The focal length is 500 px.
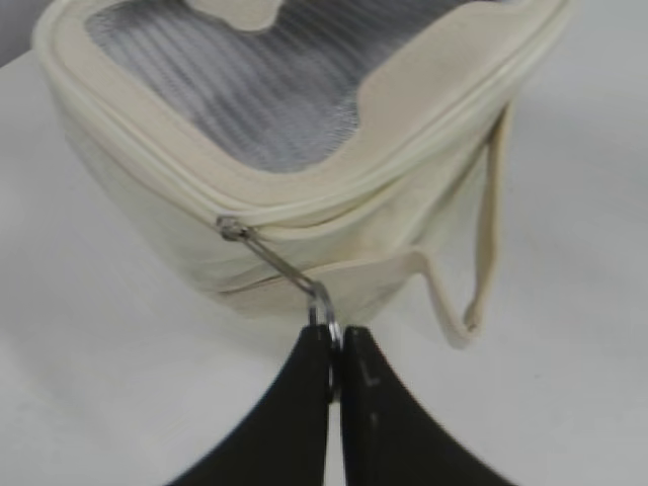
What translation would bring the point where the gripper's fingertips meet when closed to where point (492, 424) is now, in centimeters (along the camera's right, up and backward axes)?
(7.1, -5.1, -10.0)

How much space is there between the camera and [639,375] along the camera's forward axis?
22.5 centimetres

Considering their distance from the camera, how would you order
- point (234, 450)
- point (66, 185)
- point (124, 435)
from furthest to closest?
point (66, 185) > point (124, 435) > point (234, 450)

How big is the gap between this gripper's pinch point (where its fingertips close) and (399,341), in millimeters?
131

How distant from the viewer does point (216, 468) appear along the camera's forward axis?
0.214 feet

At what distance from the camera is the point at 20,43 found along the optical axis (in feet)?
1.402

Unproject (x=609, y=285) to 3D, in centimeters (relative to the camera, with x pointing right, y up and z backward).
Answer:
(14.2, -2.9, -25.0)

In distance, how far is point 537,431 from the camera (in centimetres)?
21.6

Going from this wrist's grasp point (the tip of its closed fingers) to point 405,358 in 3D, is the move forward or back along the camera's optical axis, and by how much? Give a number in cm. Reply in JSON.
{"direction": "forward", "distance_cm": 11.9}

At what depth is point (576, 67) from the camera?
1.092 ft

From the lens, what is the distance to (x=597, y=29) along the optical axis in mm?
349

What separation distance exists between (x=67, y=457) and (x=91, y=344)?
5.3 centimetres

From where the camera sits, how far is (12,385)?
250 mm

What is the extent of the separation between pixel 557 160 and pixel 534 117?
35 mm

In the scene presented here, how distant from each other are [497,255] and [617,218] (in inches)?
2.69

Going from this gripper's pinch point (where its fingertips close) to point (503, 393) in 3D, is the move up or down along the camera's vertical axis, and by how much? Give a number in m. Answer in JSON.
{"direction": "down", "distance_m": 0.040}

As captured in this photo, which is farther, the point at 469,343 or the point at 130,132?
the point at 469,343

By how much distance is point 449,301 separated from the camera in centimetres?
25.2

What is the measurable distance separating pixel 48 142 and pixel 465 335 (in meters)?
0.296

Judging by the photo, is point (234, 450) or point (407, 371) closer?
point (234, 450)

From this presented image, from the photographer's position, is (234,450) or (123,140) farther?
(123,140)

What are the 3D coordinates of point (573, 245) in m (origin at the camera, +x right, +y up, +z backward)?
(0.131, -0.010, -0.263)

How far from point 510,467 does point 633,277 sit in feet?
0.376

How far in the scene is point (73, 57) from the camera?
16.9 centimetres

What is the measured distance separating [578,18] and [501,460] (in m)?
0.304

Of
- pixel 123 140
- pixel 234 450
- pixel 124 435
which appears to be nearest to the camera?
pixel 234 450

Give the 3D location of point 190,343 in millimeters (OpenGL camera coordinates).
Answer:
(-67, -59, -253)
